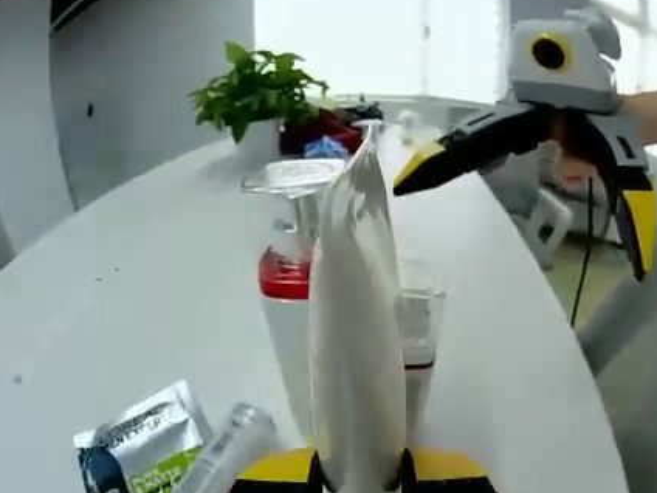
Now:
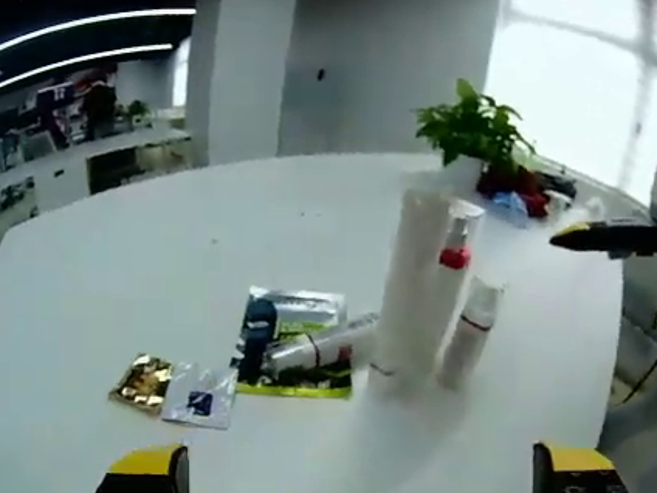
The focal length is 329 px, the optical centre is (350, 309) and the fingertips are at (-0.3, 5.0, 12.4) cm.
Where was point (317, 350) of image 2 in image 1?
out of view
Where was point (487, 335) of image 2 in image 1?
[431, 370]
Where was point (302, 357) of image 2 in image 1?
out of view
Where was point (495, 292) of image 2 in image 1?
[423, 303]
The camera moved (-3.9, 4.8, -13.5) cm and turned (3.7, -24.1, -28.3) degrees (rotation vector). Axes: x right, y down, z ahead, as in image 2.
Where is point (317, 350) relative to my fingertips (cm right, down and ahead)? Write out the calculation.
Same point in image 1: out of view, so can't triangulate
Depth: about 29.4 cm
Right of the camera = (x - centre x) * depth / focal length = (317 - 350) * 29.4 / 329 = -2.9 cm
Down from the camera = (y - centre y) * depth / focal length = (350 - 309) * 29.4 / 329 = 3.7 cm
Offset = (right, down, depth) - fingertips = (-2.9, 3.7, 29.4) - (-0.3, 5.0, 12.4) = (-2.6, -1.3, 17.0) cm
Would closing now pinch that exact spot? no
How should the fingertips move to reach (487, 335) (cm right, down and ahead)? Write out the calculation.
Same point in image 1: (431, 370)
Lens distortion: small
Without the rotation = (431, 370) rotated by (-3.7, 24.1, 28.3) degrees = (544, 483)
Shift in y = 483 - 335 = 148 px
Pixels from centre = 483 - 309 = 174 px
Depth = (focal length * move down - pixels from centre * move ahead) / shift = (329 * 4.8 - 174 * (-13.5)) / 148 = (1579.2 - (-2349)) / 148 = 3928.2 / 148 = 26.5 cm
Right of the camera: about 11.8 cm
Down from the camera: about 2.3 cm
Offset = (right, down, depth) - fingertips = (11.8, 2.3, 26.5) - (-0.3, 5.0, 12.4) = (12.1, -2.7, 14.1) cm
Would closing now pinch that exact spot? no
